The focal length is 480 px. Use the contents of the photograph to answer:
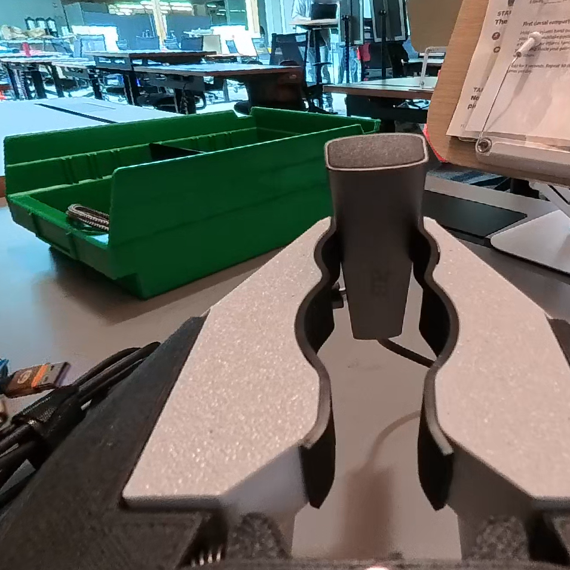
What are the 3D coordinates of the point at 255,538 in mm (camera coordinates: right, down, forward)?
(-2, 30, 61)

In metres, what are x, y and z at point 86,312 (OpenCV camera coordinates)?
(-0.135, 0.019, 0.385)

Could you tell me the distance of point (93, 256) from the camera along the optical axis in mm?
380

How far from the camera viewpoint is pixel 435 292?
0.097 m

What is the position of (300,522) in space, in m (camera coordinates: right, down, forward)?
(0.010, 0.095, 0.201)

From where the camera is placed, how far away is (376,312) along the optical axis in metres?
0.149

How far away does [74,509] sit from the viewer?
6.9 centimetres

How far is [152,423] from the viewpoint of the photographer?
0.258ft

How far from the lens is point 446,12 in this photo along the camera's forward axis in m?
1.739

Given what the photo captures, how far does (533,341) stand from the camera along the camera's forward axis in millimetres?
81

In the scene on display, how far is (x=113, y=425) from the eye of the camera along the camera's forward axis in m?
0.079

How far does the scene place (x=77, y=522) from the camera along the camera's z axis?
6.8 cm
